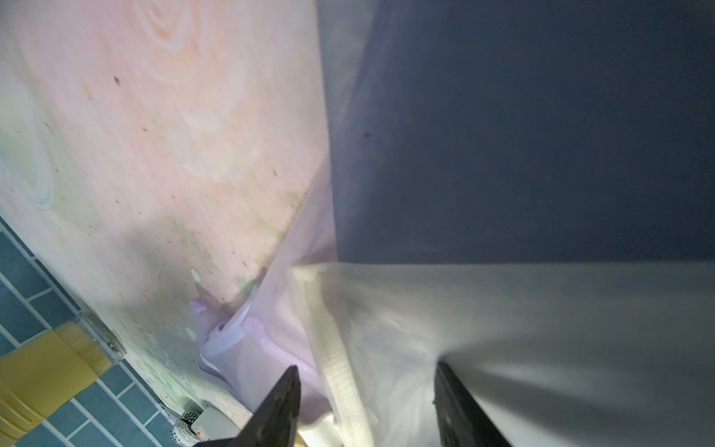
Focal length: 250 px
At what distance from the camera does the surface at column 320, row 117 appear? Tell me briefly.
The estimated depth of the surface at column 320, row 117 from the camera is 75 mm.
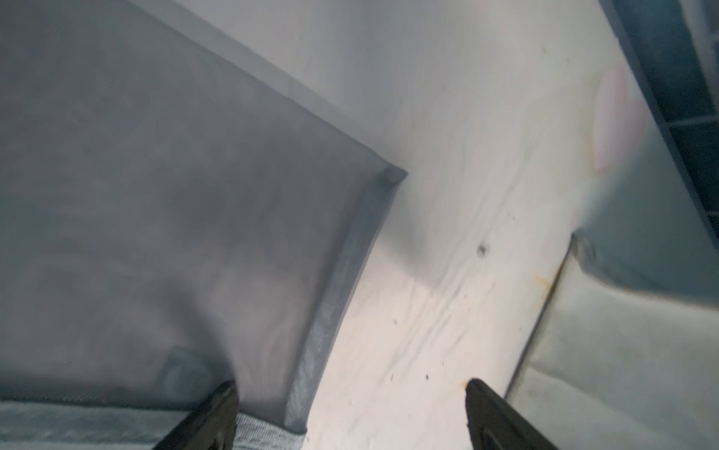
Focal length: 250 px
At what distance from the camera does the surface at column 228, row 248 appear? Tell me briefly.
The estimated depth of the surface at column 228, row 248 from the camera is 89 mm.
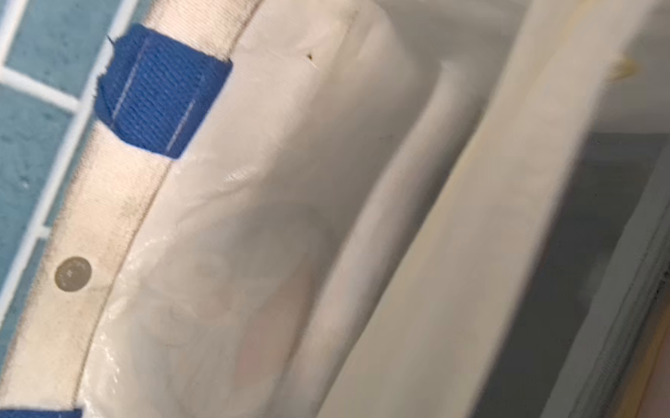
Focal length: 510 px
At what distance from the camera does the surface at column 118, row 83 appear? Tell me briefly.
The estimated depth of the surface at column 118, row 83 from the camera is 162 mm.
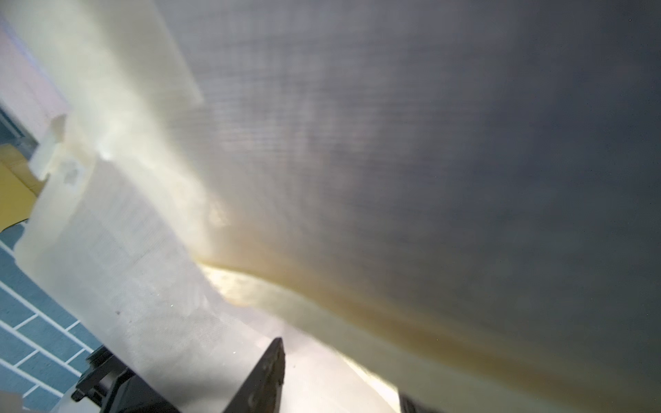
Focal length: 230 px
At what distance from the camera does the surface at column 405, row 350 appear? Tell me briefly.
The estimated depth of the surface at column 405, row 350 from the camera is 95 mm.
